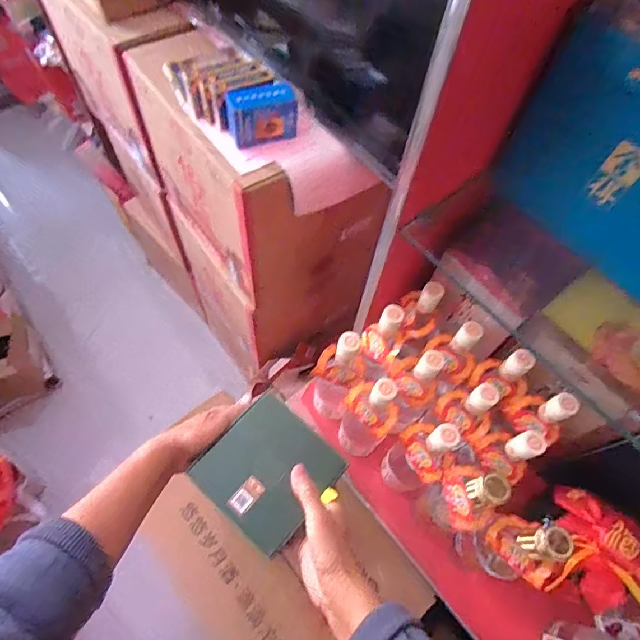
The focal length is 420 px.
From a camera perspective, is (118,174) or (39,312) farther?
(39,312)

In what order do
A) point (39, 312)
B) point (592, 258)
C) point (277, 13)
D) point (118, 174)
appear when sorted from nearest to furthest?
point (592, 258), point (277, 13), point (118, 174), point (39, 312)

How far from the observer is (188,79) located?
0.584m

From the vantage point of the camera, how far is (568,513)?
0.554m

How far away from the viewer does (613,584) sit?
1.669ft

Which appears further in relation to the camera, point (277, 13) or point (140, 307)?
point (140, 307)

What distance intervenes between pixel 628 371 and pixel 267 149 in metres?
0.544

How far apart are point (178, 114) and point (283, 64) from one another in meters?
0.219

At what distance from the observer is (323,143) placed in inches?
24.02

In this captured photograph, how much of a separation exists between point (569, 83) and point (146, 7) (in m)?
0.732

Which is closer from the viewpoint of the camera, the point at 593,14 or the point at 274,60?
the point at 593,14

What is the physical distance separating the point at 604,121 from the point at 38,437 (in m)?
1.800

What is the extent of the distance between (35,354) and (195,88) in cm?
100.9

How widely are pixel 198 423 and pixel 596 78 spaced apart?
54.4 centimetres

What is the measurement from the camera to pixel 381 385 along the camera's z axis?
1.718 ft

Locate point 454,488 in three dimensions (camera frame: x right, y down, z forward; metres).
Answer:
(0.171, 0.215, 0.541)

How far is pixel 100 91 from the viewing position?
0.931 metres

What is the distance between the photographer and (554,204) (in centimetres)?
51.7

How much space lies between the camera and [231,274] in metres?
0.836

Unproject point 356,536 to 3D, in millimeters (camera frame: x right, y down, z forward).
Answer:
(59, 354, 693)

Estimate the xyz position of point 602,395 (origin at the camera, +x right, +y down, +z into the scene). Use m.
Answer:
(0.353, 0.095, 0.530)

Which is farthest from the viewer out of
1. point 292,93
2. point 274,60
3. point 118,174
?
point 118,174

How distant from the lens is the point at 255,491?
461mm
